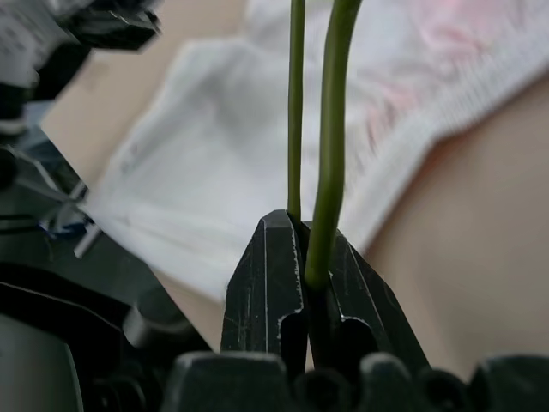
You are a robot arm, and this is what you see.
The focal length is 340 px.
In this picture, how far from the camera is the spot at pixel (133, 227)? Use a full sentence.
The camera is separated from the spot at pixel (133, 227) by 319 mm.
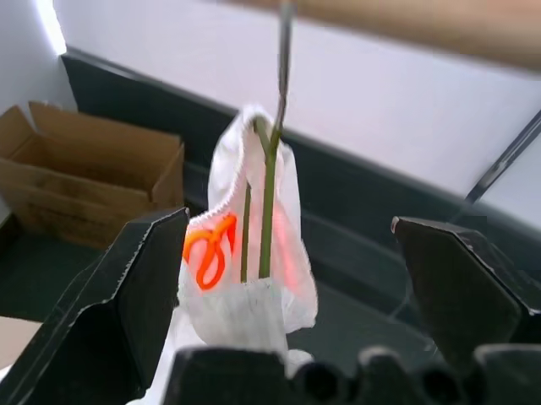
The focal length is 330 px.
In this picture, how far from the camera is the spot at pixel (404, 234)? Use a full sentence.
The camera is separated from the spot at pixel (404, 234) by 102 mm.
